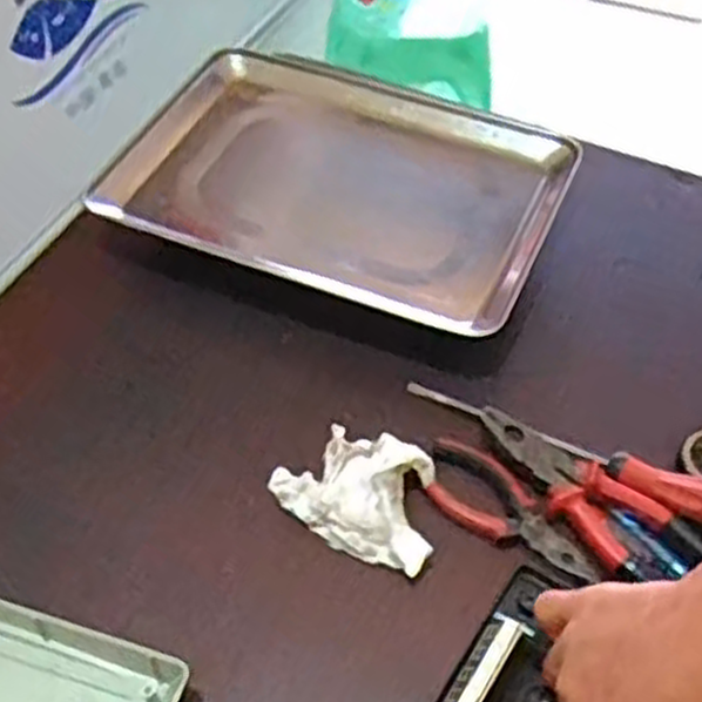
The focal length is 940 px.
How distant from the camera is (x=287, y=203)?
75.9 cm

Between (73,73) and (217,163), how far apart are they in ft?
2.158

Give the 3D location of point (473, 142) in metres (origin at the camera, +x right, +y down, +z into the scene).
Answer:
(0.101, -0.170, 0.775)

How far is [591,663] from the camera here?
1.332 feet

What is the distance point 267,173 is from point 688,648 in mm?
526

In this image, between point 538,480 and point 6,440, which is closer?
point 538,480

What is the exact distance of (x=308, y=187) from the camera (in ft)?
2.519

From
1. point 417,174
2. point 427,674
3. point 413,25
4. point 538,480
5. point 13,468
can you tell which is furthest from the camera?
point 413,25

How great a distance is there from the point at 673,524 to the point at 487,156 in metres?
0.338

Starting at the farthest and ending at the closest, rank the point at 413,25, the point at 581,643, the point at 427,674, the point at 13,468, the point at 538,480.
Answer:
the point at 413,25, the point at 13,468, the point at 538,480, the point at 427,674, the point at 581,643

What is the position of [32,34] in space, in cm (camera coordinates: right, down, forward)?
(-40.2, -39.9, 122.2)

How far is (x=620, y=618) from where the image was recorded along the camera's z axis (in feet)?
1.334

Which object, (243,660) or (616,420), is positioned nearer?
(243,660)

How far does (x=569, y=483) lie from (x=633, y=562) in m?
0.062

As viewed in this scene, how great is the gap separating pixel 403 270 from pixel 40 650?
0.366 meters

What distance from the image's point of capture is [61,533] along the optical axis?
2.054 feet

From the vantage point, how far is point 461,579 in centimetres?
57.5

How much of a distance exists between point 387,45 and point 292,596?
1.217m

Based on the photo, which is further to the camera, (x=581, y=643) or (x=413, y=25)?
(x=413, y=25)

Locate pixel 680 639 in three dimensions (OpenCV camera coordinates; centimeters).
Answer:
(13.1, 11.5, 36.5)

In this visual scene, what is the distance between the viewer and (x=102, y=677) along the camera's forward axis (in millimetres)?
530

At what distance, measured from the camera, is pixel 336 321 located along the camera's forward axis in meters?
0.706

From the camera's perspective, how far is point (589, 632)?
41.7 cm
